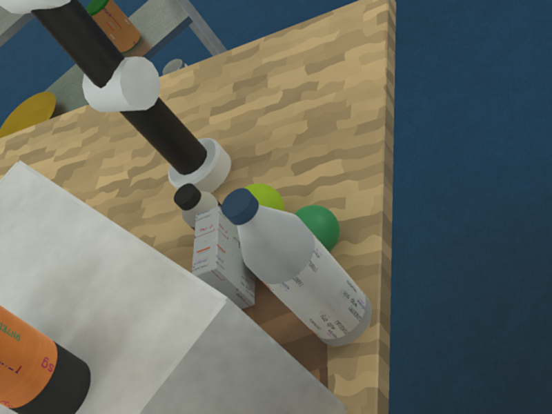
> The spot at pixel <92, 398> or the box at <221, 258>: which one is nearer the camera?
The spot at pixel <92, 398>
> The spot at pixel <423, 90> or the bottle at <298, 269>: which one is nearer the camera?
The bottle at <298, 269>
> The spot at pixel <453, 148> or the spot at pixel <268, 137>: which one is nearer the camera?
The spot at pixel <268, 137>
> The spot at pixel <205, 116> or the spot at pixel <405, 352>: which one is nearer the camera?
The spot at pixel <205, 116>
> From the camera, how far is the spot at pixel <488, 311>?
59.8 inches
